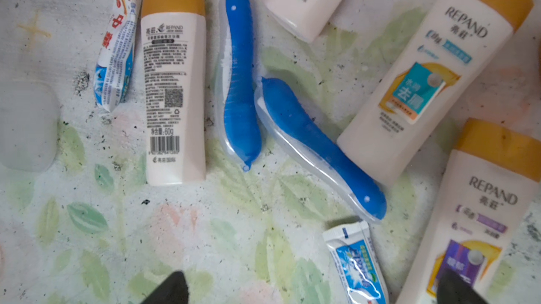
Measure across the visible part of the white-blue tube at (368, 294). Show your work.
Actual size ≈ 2.4 cm
Edge pixels: (348, 301), (387, 289)
Apparent size = √((387 − 348)² + (301 − 289)²) = 41 px
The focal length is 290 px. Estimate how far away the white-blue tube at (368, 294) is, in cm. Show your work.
Distance from the camera = focal length × actual size ÷ apparent size = 290 × 2.4 ÷ 41 = 17.0 cm
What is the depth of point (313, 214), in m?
0.187
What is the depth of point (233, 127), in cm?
17.9
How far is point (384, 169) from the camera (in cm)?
15.5
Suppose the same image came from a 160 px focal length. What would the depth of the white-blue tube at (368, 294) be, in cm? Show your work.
Distance from the camera = focal length × actual size ÷ apparent size = 160 × 2.4 ÷ 41 = 9.4 cm
